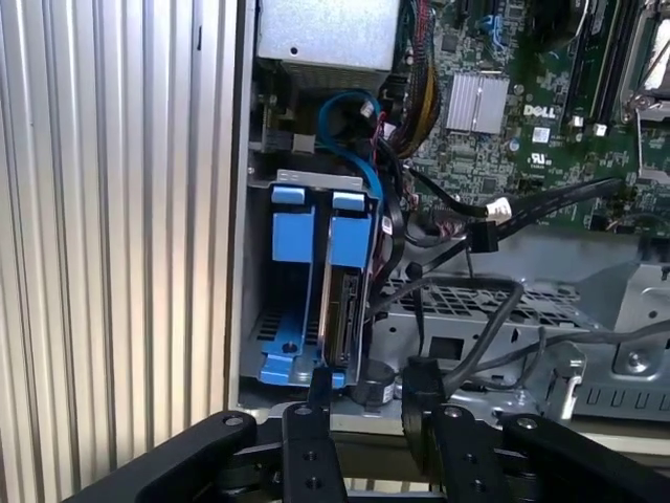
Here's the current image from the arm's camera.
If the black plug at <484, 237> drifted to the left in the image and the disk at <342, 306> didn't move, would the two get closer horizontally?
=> Yes.
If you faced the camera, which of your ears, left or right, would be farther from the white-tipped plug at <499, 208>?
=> Right.
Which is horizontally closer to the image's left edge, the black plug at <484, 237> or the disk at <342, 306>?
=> The disk.
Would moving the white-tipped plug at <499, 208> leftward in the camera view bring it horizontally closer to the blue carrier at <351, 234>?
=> Yes.
